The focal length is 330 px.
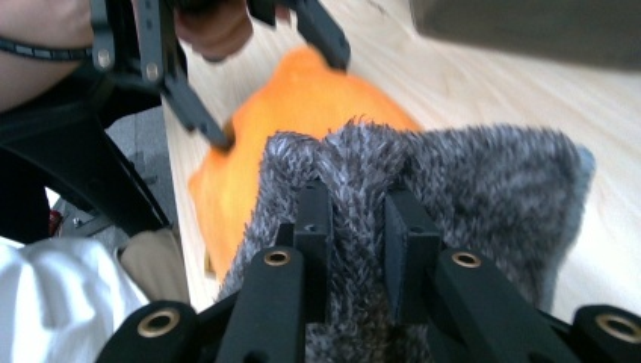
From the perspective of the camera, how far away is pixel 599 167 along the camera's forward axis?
194 millimetres

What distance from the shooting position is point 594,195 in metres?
0.186

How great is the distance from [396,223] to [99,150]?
43.7 centimetres

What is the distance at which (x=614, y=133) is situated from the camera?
20.3 centimetres

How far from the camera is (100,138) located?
394 mm

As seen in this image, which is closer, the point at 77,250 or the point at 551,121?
the point at 551,121

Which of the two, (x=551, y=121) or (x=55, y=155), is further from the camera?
(x=55, y=155)

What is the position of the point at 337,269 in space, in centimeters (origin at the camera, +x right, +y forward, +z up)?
(0.5, 8.7, -2.3)

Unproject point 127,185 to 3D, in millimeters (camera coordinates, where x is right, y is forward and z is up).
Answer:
(-271, 460, -4)

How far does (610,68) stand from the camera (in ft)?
0.759

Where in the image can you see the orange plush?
[295, 114]

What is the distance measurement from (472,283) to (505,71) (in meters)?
0.251

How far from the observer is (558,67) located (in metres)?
0.244

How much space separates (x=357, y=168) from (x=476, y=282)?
0.039m

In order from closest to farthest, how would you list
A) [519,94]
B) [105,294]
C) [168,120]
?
1. [519,94]
2. [105,294]
3. [168,120]

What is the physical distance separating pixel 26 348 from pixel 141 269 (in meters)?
0.110

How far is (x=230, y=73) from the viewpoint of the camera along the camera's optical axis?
14.18 inches

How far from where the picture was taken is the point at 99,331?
26.2 centimetres
